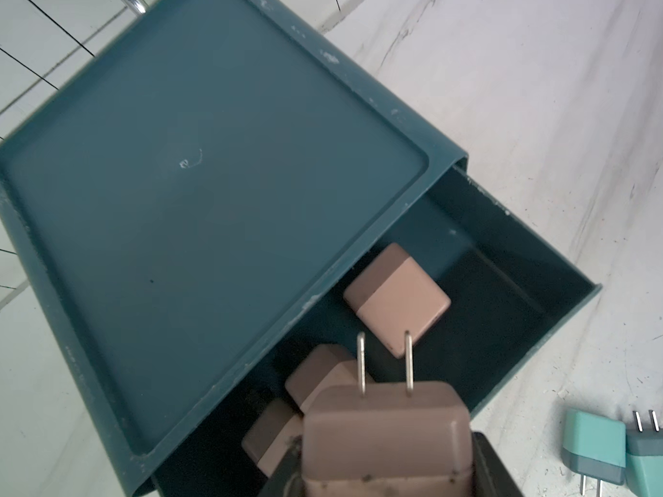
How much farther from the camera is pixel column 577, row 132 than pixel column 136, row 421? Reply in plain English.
That's about 0.178 metres.
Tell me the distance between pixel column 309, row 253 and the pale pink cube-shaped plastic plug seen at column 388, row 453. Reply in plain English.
Best guess: 0.081 metres.
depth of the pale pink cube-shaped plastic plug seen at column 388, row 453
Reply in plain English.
0.071 metres, roughly.
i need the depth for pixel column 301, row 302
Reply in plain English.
Close to 0.131 metres.
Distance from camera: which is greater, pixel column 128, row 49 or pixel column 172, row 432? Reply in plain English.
Pixel column 128, row 49 is further away.
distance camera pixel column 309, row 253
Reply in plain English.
It's about 0.137 metres away.
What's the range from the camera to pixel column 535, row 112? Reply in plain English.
Estimated at 0.339 metres.
